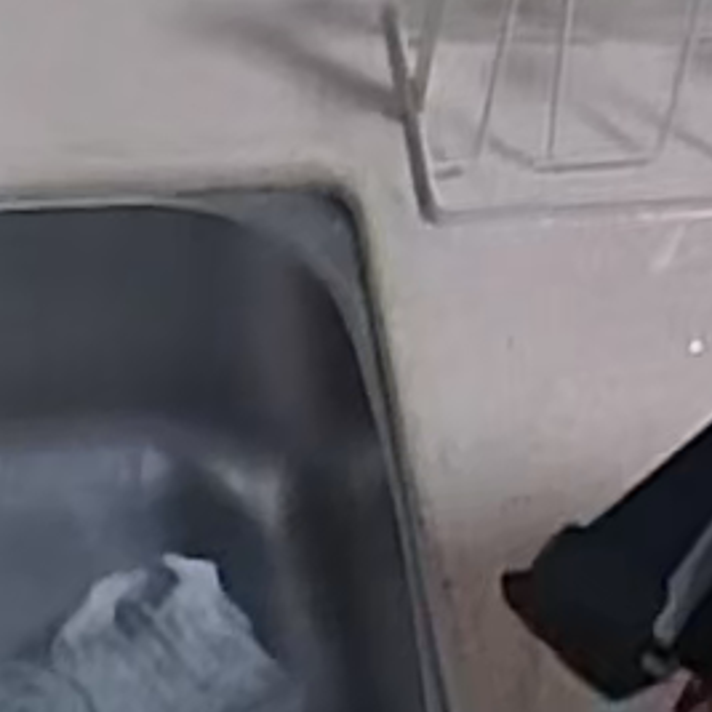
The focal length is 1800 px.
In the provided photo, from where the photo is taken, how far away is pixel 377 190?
0.733 meters

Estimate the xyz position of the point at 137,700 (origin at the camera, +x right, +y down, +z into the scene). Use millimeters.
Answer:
(-89, 141, 735)

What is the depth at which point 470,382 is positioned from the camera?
68.9 cm

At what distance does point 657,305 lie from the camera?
721 mm

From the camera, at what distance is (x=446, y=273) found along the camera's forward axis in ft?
2.345

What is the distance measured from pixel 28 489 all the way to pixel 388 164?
0.237m

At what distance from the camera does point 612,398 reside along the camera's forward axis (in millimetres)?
691

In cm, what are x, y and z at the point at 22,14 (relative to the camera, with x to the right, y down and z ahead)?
(-14.9, -15.3, 80.9)

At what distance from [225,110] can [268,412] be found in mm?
160

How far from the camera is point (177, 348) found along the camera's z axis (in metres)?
0.850

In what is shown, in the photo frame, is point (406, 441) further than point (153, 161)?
No

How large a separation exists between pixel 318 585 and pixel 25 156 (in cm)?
24.4

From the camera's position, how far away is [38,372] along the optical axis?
869 mm

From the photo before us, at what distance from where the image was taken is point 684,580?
370mm

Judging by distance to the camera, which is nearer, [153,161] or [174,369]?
[153,161]

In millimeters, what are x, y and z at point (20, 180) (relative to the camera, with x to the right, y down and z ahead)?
(-137, -72, 735)

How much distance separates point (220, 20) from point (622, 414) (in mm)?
258

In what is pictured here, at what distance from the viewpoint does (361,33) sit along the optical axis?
798 millimetres

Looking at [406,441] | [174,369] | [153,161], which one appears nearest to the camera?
[406,441]

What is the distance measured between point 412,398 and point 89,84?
0.671ft

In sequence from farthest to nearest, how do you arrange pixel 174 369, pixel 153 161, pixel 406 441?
pixel 174 369
pixel 153 161
pixel 406 441

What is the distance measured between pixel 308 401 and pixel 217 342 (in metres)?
0.051
